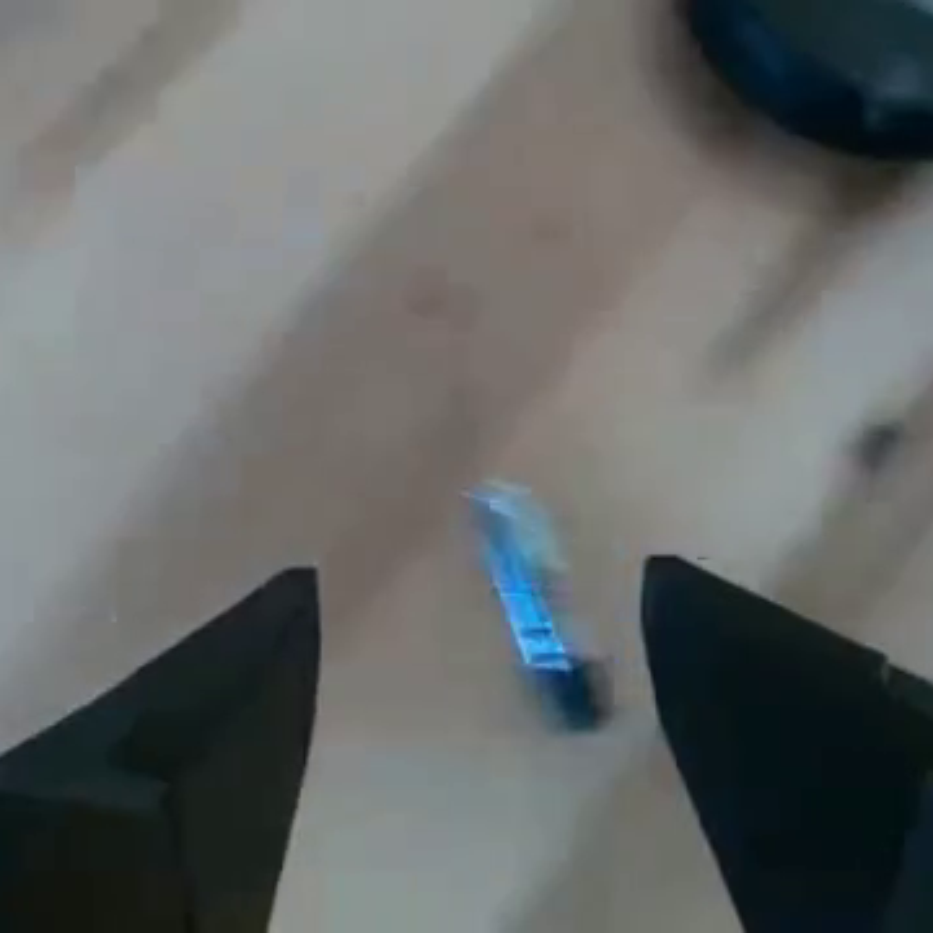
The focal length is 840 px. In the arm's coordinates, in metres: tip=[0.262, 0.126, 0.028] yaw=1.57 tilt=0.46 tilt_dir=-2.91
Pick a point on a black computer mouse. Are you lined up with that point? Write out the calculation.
Black computer mouse: pixel (900, 79)
Spot straight below the gripper: (486, 591)
Gap right in the image ≈ 0.062 m
Gap up in the image ≈ 0.078 m
Image right, in the arm's axes = (cos(yaw), sin(yaw)) = (cos(1.57), sin(1.57)) = (0.001, 1.000)
Image up, in the arm's axes = (-sin(yaw), cos(yaw)) = (-1.000, 0.001)
Move = gap right × image right + gap up × image up = 0.062 × (0.001, 1.000) + 0.078 × (-1.000, 0.001) = (-0.078, 0.062) m
New position = tip + move = (0.262, 0.126) + (-0.078, 0.062) = (0.184, 0.188) m
Length of the move = √((-0.078)² + 0.062²) = 0.100 m
Lined up (within 0.02 m)? 0.100 ≥ 0.02, so no
